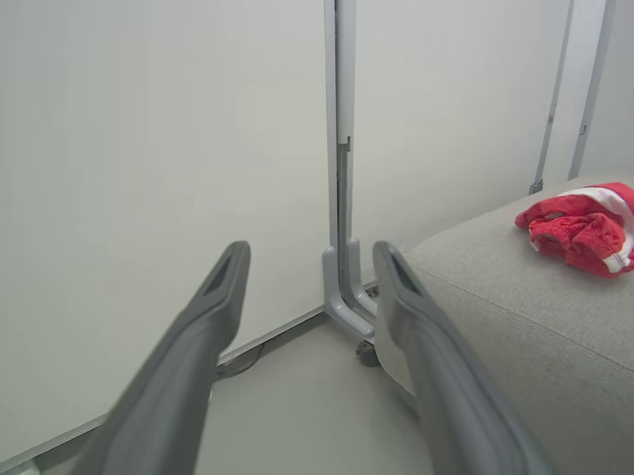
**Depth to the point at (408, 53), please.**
approx. 0.748 meters

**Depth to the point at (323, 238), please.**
approx. 0.784 meters

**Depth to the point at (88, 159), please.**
approx. 0.461 meters

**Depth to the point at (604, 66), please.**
approx. 1.076 meters

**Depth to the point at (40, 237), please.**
approx. 0.456 meters

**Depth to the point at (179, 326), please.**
approx. 0.074 meters

